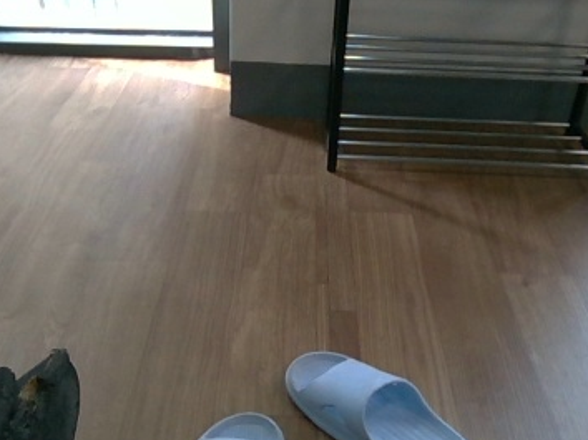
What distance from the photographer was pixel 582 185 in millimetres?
1174

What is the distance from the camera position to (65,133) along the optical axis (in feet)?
4.384

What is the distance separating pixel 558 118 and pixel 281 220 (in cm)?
69.3

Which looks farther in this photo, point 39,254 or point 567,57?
point 567,57

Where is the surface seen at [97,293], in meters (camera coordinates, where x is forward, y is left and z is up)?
(0.895, 0.268, -0.100)

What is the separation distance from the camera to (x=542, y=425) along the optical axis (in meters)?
0.725

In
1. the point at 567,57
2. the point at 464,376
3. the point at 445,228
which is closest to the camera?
the point at 464,376

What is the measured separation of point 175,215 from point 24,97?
66.0cm

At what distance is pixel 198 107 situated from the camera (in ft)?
4.772

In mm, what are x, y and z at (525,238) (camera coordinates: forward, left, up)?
(1025, -356, -29)

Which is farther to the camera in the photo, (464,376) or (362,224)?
(362,224)

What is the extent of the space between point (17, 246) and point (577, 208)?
89.7 cm

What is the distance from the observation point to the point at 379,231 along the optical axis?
1034mm

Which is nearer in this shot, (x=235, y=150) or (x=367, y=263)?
(x=367, y=263)

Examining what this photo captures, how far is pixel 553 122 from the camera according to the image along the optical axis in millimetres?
1402

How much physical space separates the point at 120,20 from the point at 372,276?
1282 mm

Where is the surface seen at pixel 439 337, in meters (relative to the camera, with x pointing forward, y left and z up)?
(0.830, -0.181, -0.148)

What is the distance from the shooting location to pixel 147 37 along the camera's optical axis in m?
1.768

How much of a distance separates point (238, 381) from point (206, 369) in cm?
4.2

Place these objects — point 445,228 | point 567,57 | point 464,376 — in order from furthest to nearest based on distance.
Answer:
point 567,57
point 445,228
point 464,376

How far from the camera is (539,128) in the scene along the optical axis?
138.6 cm

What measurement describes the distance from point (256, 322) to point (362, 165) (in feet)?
1.566

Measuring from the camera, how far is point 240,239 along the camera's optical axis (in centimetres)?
100.6
